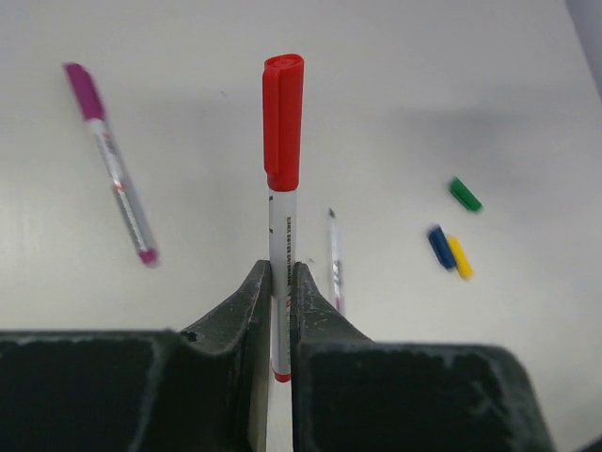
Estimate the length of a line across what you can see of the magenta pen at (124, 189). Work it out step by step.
Real span ≈ 14.4 cm
Opposite edges: (74, 63), (154, 265)
Span in pixels = √((154 - 74)² + (265 - 63)²) = 217 px
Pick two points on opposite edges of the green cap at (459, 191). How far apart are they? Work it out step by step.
Real span ≈ 4.3 cm
Opposite edges: (450, 180), (478, 211)
Span in pixels = √((478 - 450)² + (211 - 180)²) = 42 px
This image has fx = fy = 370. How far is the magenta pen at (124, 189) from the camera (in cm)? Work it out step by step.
Depth = focal length × real span / span in pixels = 370 × 14.4 / 217 = 24.6 cm
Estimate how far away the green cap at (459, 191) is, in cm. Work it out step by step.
Depth = focal length × real span / span in pixels = 370 × 4.3 / 42 = 37.9 cm
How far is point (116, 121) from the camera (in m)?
0.252
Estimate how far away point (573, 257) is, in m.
0.433
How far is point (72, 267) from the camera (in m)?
0.219
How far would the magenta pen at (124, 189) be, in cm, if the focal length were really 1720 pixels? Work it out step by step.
Depth = focal length × real span / span in pixels = 1720 × 14.4 / 217 = 114.1 cm
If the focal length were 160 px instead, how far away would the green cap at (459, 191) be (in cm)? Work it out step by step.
Depth = focal length × real span / span in pixels = 160 × 4.3 / 42 = 16.4 cm
